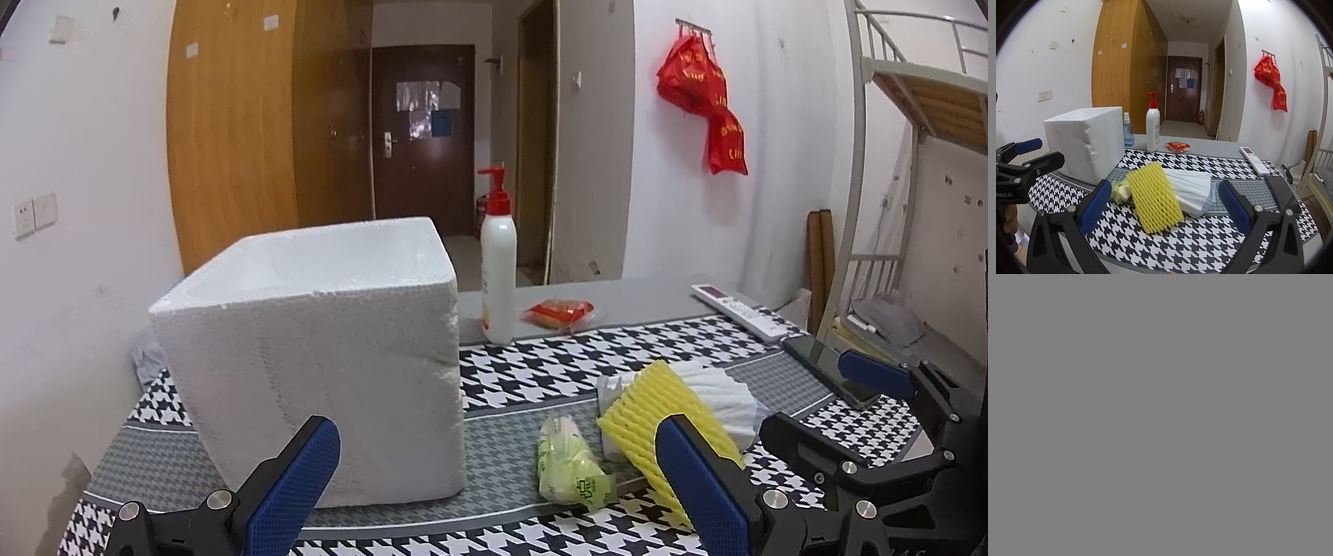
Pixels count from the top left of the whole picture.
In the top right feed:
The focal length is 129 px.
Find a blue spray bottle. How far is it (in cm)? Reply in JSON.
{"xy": [1127, 131], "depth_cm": 46.6}
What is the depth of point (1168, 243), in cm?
15.8
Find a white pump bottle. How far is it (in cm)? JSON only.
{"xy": [1153, 128], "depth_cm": 41.1}
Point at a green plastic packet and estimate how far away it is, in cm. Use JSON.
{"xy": [1119, 190], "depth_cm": 21.5}
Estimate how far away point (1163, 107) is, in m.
3.59
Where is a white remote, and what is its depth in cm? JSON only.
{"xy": [1254, 159], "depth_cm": 36.5}
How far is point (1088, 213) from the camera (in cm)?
6.4
